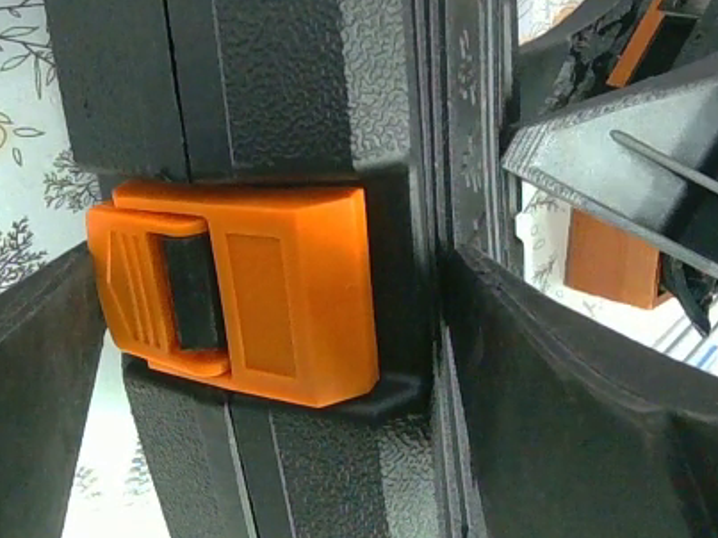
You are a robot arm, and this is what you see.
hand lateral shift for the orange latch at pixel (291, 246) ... right: 0.3 cm
